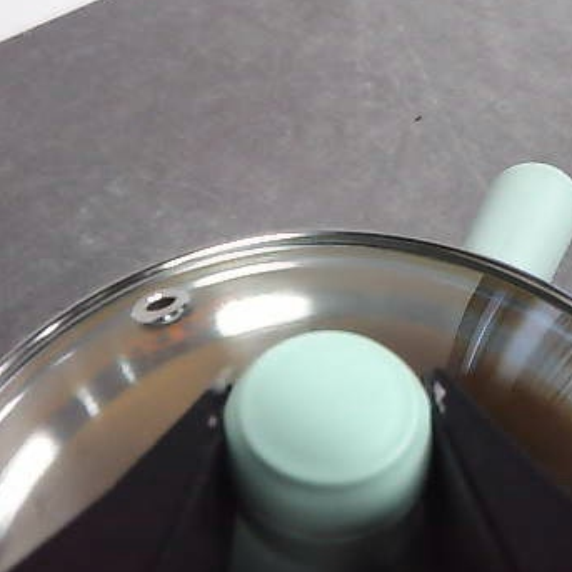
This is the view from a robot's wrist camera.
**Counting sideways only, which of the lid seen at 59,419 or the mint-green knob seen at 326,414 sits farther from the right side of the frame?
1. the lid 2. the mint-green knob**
1. the lid

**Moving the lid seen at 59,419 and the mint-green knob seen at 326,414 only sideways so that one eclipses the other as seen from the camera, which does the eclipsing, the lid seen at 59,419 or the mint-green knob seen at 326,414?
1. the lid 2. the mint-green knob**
2. the mint-green knob

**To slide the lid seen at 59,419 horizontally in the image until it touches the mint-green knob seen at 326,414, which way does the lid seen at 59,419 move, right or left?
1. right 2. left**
1. right

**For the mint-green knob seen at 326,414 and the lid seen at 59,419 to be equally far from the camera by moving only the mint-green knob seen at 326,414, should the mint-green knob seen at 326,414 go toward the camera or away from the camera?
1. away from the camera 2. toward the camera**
1. away from the camera

